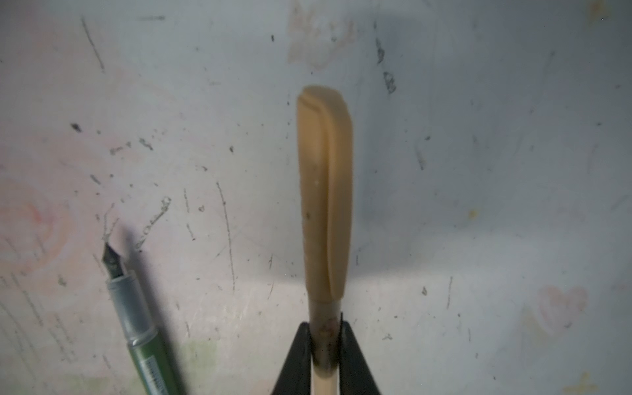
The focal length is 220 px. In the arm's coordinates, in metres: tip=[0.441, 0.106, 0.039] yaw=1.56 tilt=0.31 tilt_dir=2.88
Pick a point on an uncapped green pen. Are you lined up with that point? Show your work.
Uncapped green pen: pixel (137, 321)
Spot straight below the gripper: (319, 334)
Offset right in the image ≈ -0.081 m
Offset up in the image ≈ 0.002 m
Image right, in the arm's axes = (cos(yaw), sin(yaw)) = (cos(1.56), sin(1.56)) = (0.011, 1.000)
Image up, in the arm's axes = (-sin(yaw), cos(yaw)) = (-1.000, 0.011)
Move = offset right × image right + offset up × image up = -0.081 × (0.011, 1.000) + 0.002 × (-1.000, 0.011) = (-0.003, -0.081) m
New position = tip + move = (0.441, 0.106) + (-0.003, -0.081) = (0.438, 0.025) m
Length of the move = √((-0.003)² + (-0.081)²) = 0.081 m
Lined up (within 0.02 m)? 0.081 ≥ 0.02, so no
